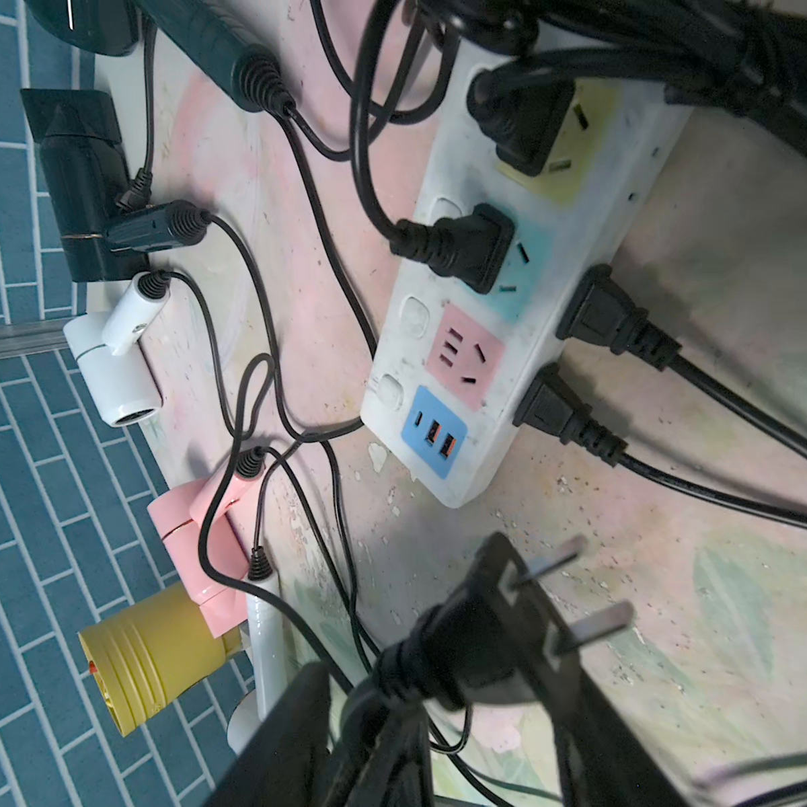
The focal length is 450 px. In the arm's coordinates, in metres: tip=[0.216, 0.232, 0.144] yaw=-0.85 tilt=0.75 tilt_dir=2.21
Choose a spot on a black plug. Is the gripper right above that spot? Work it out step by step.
Black plug: pixel (604, 317)
Going straight down, the gripper lands at: (642, 459)
Error right in the picture: about -0.019 m
Error up in the picture: about 0.050 m
Picture right, in the arm's axes = (cos(yaw), sin(yaw)) = (cos(-0.85), sin(-0.85)) = (0.660, -0.751)
Picture up, in the arm's axes = (-sin(yaw), cos(yaw)) = (0.751, 0.660)
Move = error right * picture right + error up * picture up = -0.019 * (0.660, -0.751) + 0.050 * (0.751, 0.660) = (0.025, 0.047) m
New position = tip + move = (0.216, 0.232) + (0.025, 0.047) = (0.241, 0.279) m
Distance to move = sqrt(0.025^2 + 0.047^2) = 0.053 m
Lined up (within 0.02 m)? 0.053 >= 0.02, so no
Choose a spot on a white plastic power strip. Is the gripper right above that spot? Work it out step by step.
White plastic power strip: pixel (465, 346)
Going straight down, the gripper lands at: (642, 459)
Error right in the picture: about -0.073 m
Error up in the picture: about 0.032 m
Picture right, in the arm's axes = (cos(yaw), sin(yaw)) = (cos(-0.85), sin(-0.85)) = (0.660, -0.751)
Picture up, in the arm's axes = (-sin(yaw), cos(yaw)) = (0.751, 0.660)
Move = error right * picture right + error up * picture up = -0.073 * (0.660, -0.751) + 0.032 * (0.751, 0.660) = (-0.024, 0.076) m
New position = tip + move = (0.216, 0.232) + (-0.024, 0.076) = (0.192, 0.308) m
Distance to move = sqrt((-0.024)^2 + 0.076^2) = 0.080 m
Lined up (within 0.02 m)? 0.080 >= 0.02, so no
